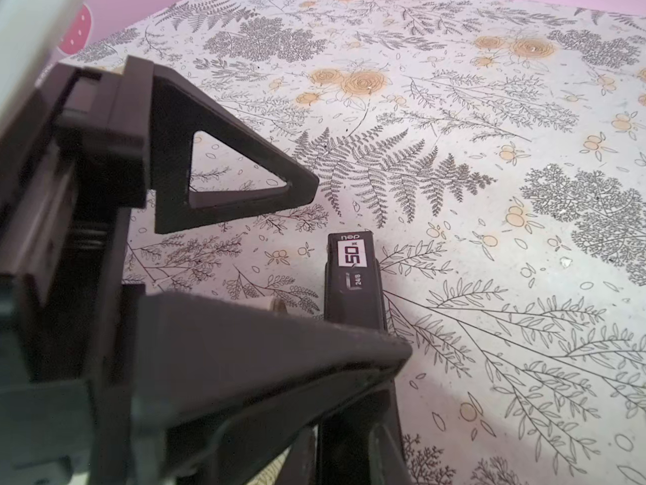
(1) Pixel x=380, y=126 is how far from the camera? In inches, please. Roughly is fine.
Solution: The distance between the camera and pixel x=380, y=126 comes out to 11 in.
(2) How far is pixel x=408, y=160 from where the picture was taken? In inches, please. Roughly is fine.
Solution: In this image, the depth of pixel x=408, y=160 is roughly 10 in.
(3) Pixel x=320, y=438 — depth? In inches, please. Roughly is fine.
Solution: The z-distance from the camera to pixel x=320, y=438 is 4 in.
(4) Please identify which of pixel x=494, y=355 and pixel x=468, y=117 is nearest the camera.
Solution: Comparing pixel x=494, y=355 and pixel x=468, y=117, the smaller distance from the camera belongs to pixel x=494, y=355.
